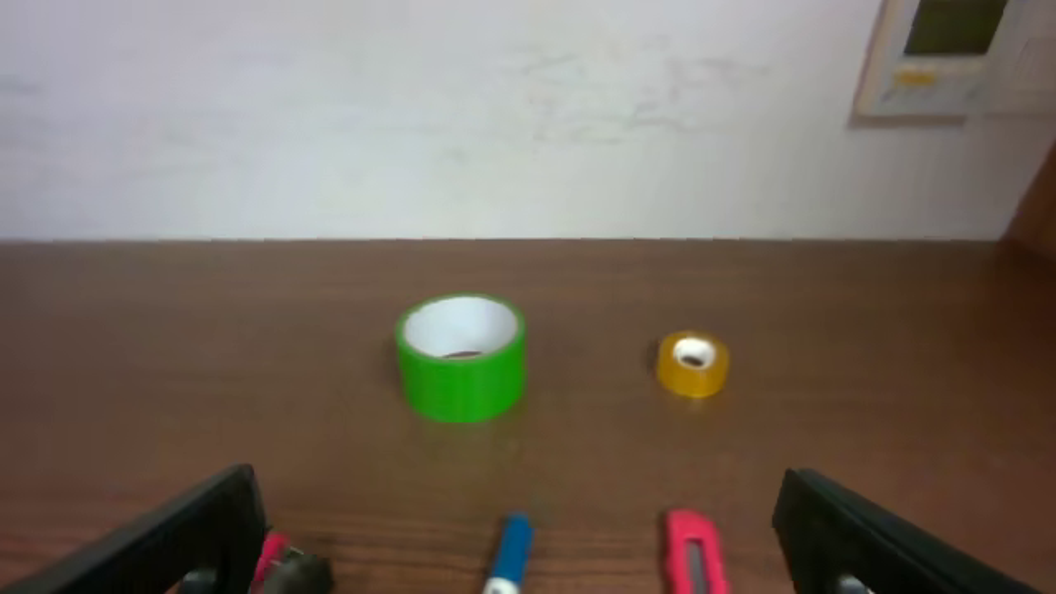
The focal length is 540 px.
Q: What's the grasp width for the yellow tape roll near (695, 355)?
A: 4.8 cm
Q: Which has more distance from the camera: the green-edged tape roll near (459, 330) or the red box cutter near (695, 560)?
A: the green-edged tape roll
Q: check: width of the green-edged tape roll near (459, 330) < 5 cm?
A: no
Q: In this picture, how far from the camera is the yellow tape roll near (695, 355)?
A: 41.2 cm
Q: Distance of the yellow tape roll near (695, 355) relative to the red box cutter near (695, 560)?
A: 18.0 cm
